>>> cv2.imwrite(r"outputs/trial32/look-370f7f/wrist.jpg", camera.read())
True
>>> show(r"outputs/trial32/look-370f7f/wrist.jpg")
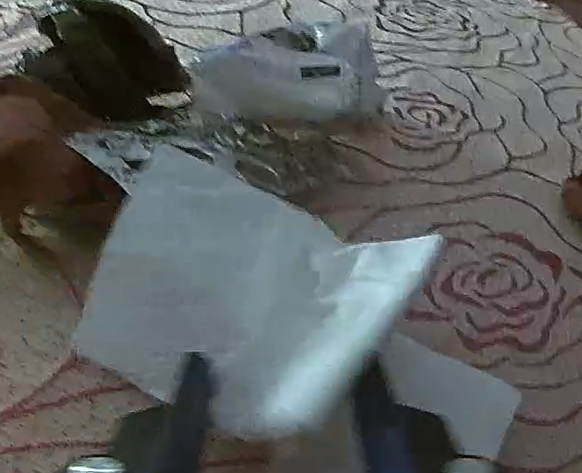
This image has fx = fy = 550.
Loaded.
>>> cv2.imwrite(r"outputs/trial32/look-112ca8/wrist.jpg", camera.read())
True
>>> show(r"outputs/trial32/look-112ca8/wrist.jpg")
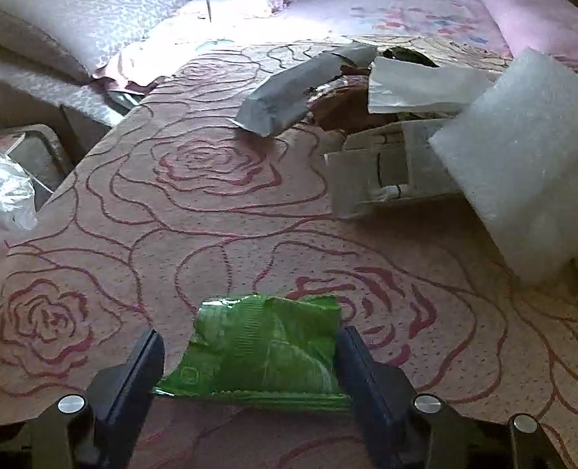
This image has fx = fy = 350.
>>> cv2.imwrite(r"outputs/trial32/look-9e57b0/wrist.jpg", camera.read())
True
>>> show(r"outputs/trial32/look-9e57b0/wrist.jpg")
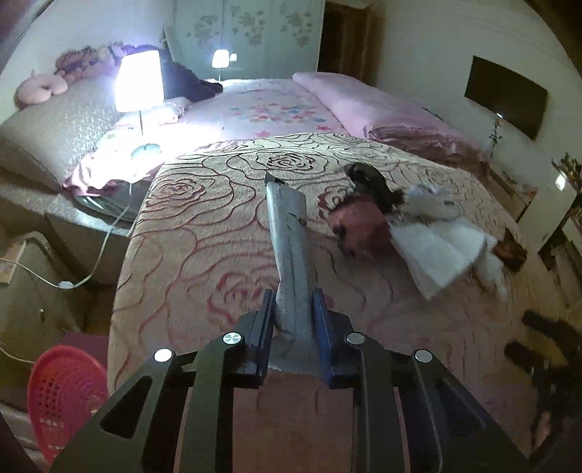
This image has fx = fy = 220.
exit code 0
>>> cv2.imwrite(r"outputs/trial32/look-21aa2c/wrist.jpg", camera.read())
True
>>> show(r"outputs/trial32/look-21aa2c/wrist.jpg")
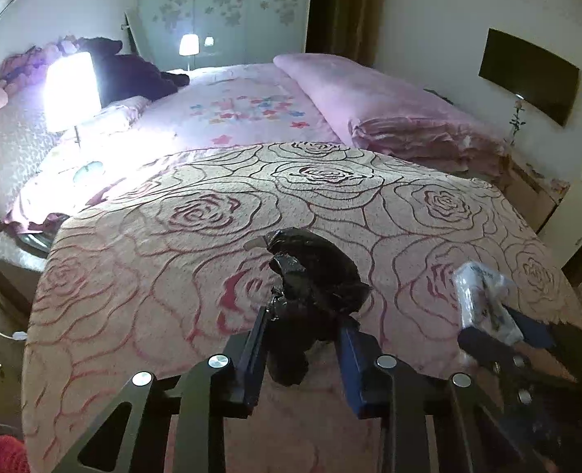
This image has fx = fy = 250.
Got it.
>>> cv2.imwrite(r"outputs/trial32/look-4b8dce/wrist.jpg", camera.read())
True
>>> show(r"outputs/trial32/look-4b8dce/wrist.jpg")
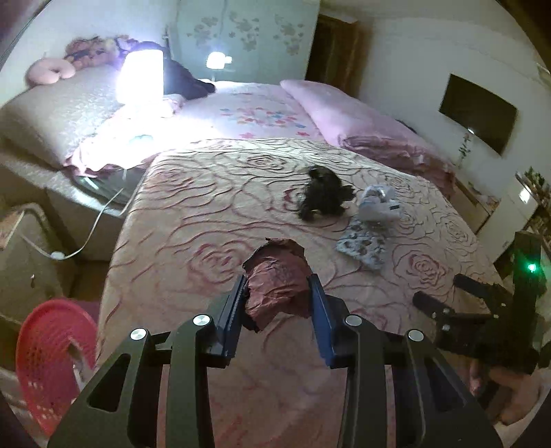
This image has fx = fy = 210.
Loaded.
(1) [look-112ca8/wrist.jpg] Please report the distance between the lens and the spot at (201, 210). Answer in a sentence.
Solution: Measured from the camera, the spot at (201, 210) is 182 millimeters away.
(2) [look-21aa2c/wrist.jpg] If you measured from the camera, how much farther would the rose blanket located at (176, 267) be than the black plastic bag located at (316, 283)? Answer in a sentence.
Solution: Seen from the camera, the rose blanket located at (176, 267) lies further off than the black plastic bag located at (316, 283) by about 50 millimeters.
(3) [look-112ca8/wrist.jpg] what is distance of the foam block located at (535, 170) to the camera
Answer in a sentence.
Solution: The estimated depth of the foam block located at (535, 170) from the camera is 87 millimeters.
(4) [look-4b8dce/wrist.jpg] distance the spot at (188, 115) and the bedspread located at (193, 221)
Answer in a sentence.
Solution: distance from the spot at (188, 115) to the bedspread located at (193, 221) is roughly 932 millimeters
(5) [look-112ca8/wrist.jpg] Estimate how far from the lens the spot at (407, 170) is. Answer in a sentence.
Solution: The camera is separated from the spot at (407, 170) by 144 millimeters.
